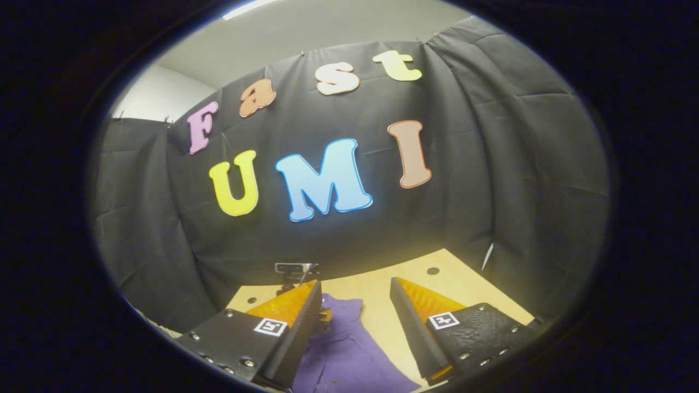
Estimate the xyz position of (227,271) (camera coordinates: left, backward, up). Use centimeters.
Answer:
(67.9, -72.2, -43.9)

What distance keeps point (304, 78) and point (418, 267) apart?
117.3cm

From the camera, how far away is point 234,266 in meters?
0.72

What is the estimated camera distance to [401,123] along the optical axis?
0.68 m

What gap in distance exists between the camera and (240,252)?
2.378 feet

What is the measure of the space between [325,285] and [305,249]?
217 millimetres

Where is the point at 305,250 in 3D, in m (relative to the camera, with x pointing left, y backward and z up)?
(0.200, -0.731, -0.250)

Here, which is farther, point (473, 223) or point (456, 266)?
point (473, 223)

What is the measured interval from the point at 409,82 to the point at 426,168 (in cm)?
52.7

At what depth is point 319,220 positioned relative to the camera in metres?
0.71

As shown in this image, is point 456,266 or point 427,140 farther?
point 427,140

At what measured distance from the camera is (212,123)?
638 millimetres

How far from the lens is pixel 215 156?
0.66m

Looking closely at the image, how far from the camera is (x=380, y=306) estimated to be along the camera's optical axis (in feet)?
1.69

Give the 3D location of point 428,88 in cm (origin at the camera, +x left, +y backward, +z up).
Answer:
(-40.2, -66.0, 66.2)

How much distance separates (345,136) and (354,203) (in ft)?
1.05

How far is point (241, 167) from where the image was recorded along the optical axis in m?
0.68

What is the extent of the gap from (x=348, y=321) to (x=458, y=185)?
30.33 inches

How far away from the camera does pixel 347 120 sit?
0.68 m

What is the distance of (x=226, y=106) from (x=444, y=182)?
1221mm
